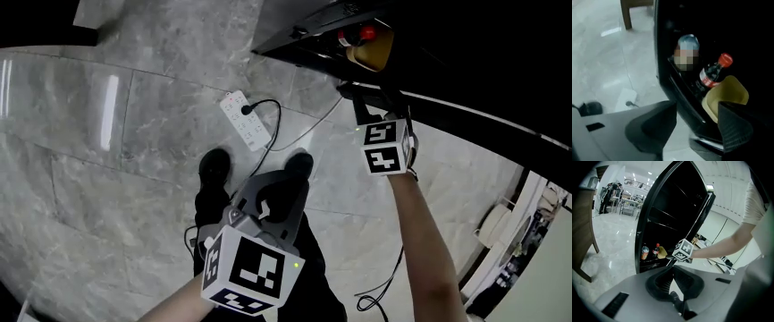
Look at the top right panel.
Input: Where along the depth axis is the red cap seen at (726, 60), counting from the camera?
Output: About 14.1 cm.
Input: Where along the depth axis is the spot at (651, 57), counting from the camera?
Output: About 64.7 cm.
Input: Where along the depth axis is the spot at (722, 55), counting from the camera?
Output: About 14.6 cm.
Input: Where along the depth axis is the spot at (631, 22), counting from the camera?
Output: About 69.9 cm.
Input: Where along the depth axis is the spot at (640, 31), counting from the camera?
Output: About 74.0 cm.
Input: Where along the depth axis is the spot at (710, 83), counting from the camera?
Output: About 20.5 cm.
